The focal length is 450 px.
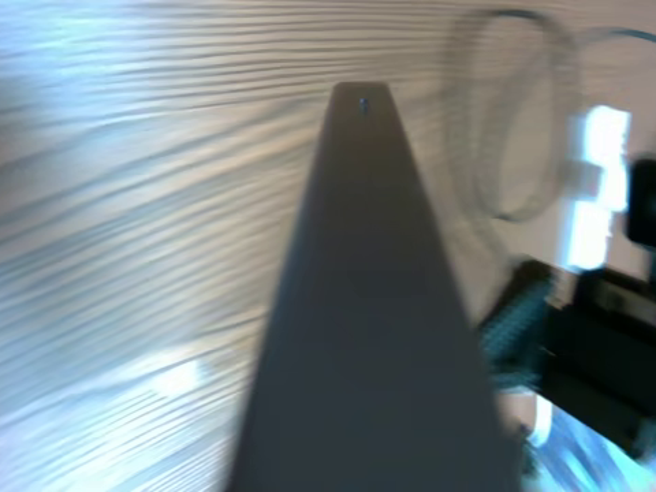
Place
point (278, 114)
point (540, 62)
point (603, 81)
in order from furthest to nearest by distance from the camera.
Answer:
point (603, 81) > point (540, 62) > point (278, 114)

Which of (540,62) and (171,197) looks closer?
(171,197)

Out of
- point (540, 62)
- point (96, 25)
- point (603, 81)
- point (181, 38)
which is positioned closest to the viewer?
point (96, 25)

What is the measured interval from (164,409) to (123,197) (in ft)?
0.41

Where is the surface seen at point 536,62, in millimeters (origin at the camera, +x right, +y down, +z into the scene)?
(198, -175, 422)

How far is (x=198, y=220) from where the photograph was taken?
237mm

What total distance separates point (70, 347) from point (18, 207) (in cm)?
7.1

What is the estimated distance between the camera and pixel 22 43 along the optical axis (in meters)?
0.17

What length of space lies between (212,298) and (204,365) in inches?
1.67

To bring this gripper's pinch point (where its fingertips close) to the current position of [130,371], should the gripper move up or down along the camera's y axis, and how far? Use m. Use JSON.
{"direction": "down", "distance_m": 0.032}

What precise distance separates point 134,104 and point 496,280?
40.7 cm

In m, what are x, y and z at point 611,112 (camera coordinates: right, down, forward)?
(0.331, -0.156, 0.516)

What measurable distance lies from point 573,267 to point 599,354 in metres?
0.43

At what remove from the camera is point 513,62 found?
15.55 inches

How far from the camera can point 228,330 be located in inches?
10.57

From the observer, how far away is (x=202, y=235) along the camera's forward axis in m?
0.24

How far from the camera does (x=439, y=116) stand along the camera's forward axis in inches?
13.66

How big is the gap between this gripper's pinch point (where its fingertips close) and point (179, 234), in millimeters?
161

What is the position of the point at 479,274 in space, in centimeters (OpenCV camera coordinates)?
(15.5, 2.9, 45.6)

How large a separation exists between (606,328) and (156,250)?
0.22 meters

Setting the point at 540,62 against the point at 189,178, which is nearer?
the point at 189,178

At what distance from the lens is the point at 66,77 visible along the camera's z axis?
0.18 meters

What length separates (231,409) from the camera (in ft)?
0.94

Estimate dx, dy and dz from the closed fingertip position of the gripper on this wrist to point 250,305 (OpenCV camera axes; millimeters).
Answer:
(-46, 3, 179)

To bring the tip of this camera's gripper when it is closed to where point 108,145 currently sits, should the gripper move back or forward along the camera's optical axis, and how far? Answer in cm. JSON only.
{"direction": "forward", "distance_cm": 10.3}

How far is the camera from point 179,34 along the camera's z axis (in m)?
0.20
